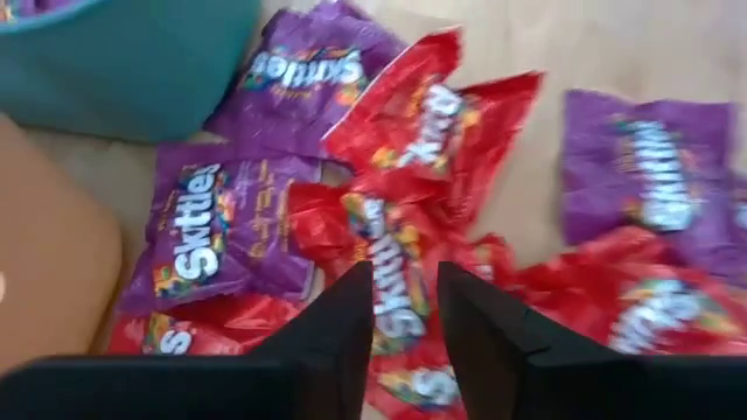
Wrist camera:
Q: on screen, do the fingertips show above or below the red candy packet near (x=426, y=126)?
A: below
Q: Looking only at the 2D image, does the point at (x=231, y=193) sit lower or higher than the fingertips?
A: higher
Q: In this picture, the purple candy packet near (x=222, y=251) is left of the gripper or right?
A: left
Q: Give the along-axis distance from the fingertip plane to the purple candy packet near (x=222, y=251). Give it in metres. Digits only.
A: 0.032
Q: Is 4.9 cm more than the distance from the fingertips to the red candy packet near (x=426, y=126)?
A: no
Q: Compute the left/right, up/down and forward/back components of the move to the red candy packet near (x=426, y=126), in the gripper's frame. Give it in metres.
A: right: 0.010; up: 0.036; forward: 0.059
